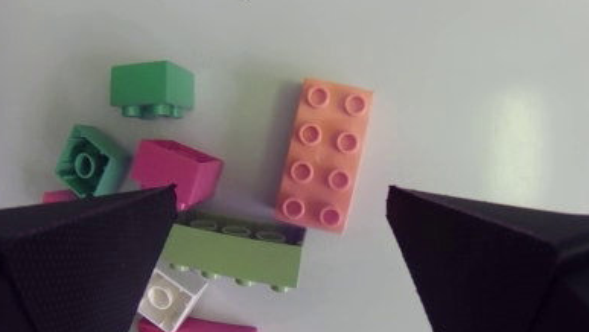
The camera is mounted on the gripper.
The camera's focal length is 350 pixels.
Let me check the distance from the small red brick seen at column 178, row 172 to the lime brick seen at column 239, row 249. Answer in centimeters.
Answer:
About 4.1 centimeters
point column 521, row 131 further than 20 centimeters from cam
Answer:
No
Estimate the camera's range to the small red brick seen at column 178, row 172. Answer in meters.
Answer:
About 0.141 meters
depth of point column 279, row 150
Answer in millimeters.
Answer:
About 167 millimeters
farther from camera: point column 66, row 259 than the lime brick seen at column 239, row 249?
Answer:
No
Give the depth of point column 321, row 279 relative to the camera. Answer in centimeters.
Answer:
About 16.9 centimeters
